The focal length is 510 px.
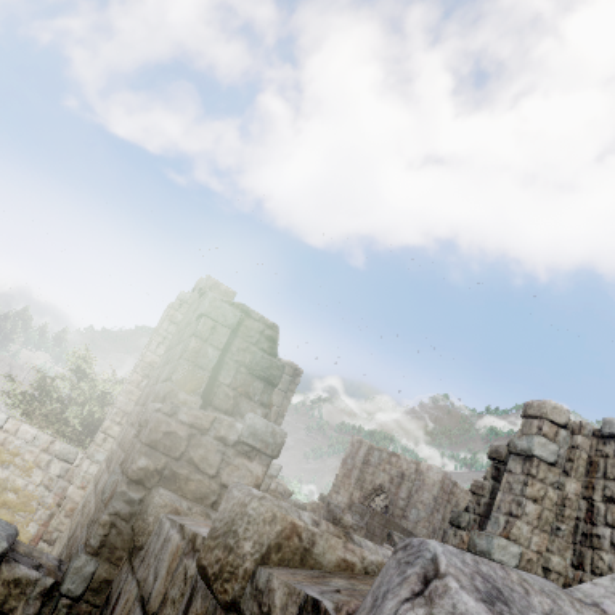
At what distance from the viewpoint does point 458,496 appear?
30.8 meters

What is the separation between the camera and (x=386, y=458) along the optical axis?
1215 inches

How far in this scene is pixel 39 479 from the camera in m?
17.4

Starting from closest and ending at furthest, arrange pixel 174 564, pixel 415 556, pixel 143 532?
pixel 415 556
pixel 174 564
pixel 143 532

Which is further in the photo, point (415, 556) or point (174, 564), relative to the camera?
point (174, 564)

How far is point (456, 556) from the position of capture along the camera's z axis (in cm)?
149

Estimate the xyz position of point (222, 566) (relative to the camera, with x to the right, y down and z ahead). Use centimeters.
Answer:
(-38, 111, 239)

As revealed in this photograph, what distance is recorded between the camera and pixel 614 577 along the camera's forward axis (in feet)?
7.08

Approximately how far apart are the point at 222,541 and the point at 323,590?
771 mm

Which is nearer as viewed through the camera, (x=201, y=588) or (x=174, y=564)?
(x=201, y=588)

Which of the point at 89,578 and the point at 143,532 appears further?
the point at 89,578

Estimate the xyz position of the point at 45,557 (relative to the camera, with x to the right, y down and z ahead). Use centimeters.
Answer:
(-270, 253, 552)

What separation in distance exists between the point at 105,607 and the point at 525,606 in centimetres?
432

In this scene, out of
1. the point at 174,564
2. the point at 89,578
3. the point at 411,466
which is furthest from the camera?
the point at 411,466

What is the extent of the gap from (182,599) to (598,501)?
11.8 m

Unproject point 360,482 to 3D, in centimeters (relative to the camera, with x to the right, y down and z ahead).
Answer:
(284, 972, 3097)

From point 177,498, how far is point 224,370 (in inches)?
223

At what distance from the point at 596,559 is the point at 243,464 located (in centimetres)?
957

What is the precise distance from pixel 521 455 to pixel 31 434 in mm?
14975

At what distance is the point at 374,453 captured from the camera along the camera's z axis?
1236 inches

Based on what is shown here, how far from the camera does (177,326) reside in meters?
14.7

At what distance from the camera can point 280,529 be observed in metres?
2.37

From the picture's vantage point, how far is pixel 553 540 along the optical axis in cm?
1237
